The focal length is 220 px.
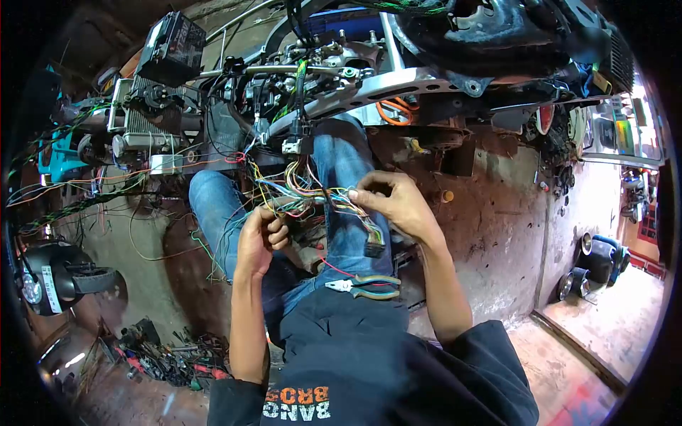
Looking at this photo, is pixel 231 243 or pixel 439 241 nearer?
pixel 439 241

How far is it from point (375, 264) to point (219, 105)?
0.655 meters

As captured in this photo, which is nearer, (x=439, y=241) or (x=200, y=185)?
(x=439, y=241)

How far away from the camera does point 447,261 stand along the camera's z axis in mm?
306

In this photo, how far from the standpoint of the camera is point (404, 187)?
31.3 centimetres

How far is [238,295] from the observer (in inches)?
12.80

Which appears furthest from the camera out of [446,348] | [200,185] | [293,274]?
[293,274]

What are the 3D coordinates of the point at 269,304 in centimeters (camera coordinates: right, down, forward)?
(-16.5, 20.7, 45.0)

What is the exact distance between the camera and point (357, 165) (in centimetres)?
38.5

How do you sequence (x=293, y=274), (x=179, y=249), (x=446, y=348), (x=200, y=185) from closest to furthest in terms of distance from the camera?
(x=446, y=348) < (x=200, y=185) < (x=293, y=274) < (x=179, y=249)

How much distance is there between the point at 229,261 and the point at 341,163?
30.2 centimetres

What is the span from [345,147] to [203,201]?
297 mm

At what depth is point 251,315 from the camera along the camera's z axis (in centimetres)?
34.1

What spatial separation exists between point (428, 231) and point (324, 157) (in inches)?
8.72

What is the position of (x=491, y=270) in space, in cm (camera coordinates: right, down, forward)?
(88.1, 33.0, 102.8)

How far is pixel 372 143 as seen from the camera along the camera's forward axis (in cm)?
79.4

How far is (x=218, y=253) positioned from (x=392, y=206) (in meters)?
0.347

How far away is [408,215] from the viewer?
29.7 cm

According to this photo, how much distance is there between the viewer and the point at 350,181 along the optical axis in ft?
1.288

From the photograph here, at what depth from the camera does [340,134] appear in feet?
1.321

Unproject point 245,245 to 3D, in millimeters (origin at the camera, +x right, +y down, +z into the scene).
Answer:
(-151, 49, 320)

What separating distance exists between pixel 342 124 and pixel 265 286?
386mm
